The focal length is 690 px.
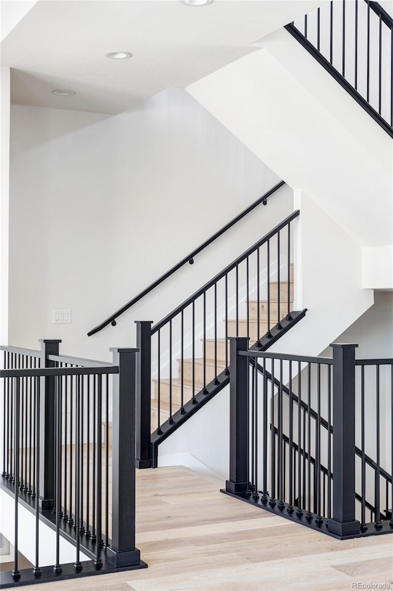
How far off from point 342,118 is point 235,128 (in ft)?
3.11

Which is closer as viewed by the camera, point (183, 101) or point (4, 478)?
point (4, 478)

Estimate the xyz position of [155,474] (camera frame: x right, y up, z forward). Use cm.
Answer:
(-29, -127, 489)

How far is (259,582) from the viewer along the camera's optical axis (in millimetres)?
2867

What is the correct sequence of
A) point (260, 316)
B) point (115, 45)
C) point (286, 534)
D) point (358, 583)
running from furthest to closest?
point (260, 316)
point (115, 45)
point (286, 534)
point (358, 583)

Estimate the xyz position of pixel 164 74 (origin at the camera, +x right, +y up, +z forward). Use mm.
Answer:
(-227, 1555, 4836)

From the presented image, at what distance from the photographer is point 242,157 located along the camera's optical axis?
22.6ft

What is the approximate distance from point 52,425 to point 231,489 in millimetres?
1232

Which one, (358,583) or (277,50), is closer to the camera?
(358,583)

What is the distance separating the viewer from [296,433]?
6117 millimetres

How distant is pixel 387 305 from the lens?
279 inches

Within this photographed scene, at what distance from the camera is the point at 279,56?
4422 mm

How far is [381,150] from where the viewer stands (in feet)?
15.8

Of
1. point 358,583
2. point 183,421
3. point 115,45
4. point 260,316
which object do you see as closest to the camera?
point 358,583

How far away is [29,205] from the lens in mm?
5758

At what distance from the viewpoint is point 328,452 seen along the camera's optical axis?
406cm

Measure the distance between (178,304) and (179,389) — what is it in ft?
3.10

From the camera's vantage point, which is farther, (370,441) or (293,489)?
(370,441)

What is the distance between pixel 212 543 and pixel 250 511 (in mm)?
643

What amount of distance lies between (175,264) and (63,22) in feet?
9.34

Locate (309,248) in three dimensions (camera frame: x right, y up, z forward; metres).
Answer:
(0.94, 0.40, 5.75)

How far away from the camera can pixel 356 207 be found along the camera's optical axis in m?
5.48

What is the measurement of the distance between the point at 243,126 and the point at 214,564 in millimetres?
3312
